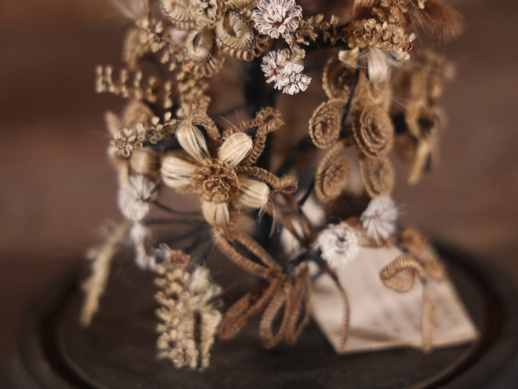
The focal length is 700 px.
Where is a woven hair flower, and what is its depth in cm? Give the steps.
Pixel: (214, 174)
Endpoints: (177, 138), (260, 208)
Apparent size = √((260 - 177)² + (208 - 138)²) = 109 px
Actual size ≈ 4.3 cm
Distance = focal length · actual size / apparent size = 700 · 4.3 / 109 = 27.6 cm
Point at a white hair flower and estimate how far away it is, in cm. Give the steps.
Pixel: (143, 246)
Endpoints: (136, 223), (148, 269)
Apparent size = √((148 - 136)² + (269 - 223)²) = 48 px
Actual size ≈ 2.2 cm
Distance = focal length · actual size / apparent size = 700 · 2.2 / 48 = 32.1 cm
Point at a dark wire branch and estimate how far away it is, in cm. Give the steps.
Pixel: (350, 97)
Endpoints: (342, 130), (359, 59)
Apparent size = √((359 - 342)² + (130 - 59)²) = 73 px
Actual size ≈ 3.0 cm
Distance = focal length · actual size / apparent size = 700 · 3.0 / 73 = 28.8 cm
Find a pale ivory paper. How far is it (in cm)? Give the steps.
Pixel: (386, 308)
Endpoints: (312, 294), (474, 327)
Apparent size = √((474 - 312)² + (327 - 294)²) = 165 px
Actual size ≈ 8.2 cm
Distance = focal length · actual size / apparent size = 700 · 8.2 / 165 = 34.8 cm
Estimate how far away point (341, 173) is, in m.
0.301
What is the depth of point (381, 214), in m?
0.309
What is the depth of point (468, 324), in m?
0.342
